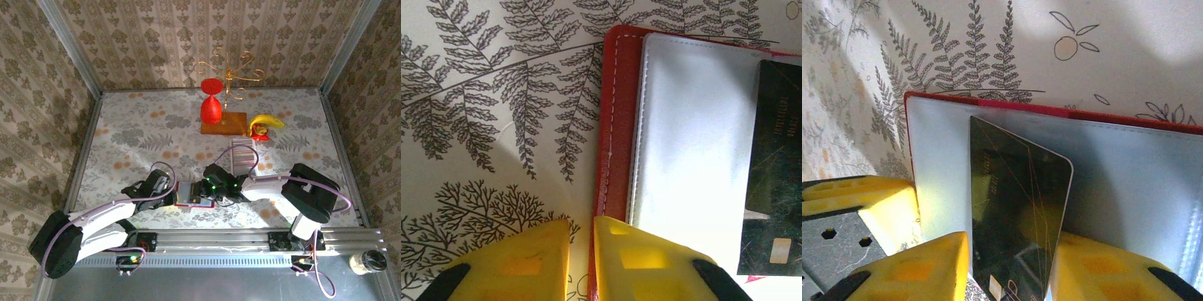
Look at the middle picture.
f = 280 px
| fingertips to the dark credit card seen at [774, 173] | 8 centimeters |
